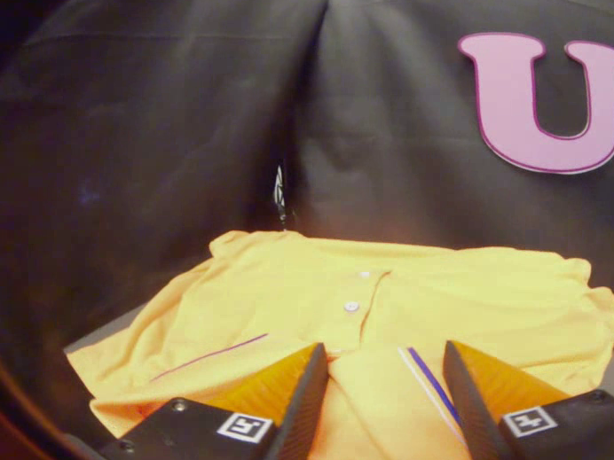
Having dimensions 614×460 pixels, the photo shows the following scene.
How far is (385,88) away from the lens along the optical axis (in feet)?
1.56

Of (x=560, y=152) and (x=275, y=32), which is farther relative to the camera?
(x=275, y=32)

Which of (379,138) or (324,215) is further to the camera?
(324,215)

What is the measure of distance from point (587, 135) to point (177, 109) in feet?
2.27

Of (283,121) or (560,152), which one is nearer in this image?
(560,152)

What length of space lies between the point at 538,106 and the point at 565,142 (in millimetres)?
87

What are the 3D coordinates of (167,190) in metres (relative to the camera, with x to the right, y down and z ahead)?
(-0.237, -0.073, 0.441)

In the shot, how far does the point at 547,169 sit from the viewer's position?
1.171ft

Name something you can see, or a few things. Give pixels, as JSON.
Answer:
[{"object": "orange polo shirt", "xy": [383, 311]}]

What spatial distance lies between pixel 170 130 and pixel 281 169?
0.28 m

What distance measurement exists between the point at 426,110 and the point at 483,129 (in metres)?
0.11

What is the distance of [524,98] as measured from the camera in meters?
0.34

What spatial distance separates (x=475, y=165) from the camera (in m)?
0.43

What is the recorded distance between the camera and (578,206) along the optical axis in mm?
338

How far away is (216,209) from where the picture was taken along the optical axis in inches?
20.53

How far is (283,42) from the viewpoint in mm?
477

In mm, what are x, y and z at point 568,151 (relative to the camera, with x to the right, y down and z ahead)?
(424, -163, 325)

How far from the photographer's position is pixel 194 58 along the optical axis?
0.39 meters
